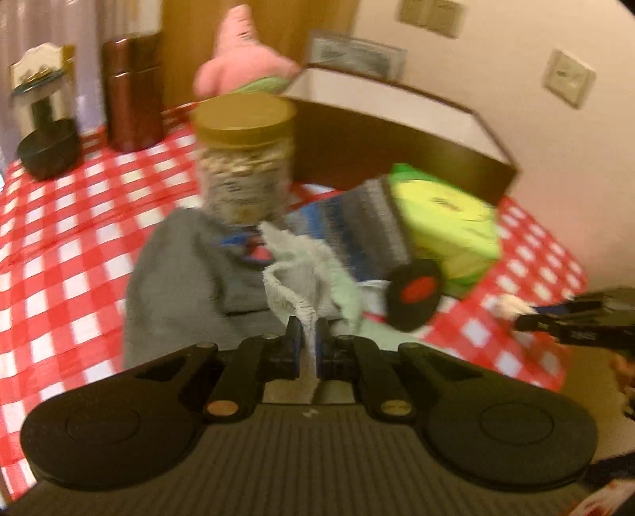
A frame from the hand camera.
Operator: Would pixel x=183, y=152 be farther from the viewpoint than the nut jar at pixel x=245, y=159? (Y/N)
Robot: Y
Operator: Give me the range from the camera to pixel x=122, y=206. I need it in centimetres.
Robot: 31.7 cm
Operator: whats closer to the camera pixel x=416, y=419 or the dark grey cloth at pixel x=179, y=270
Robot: Pixel x=416, y=419
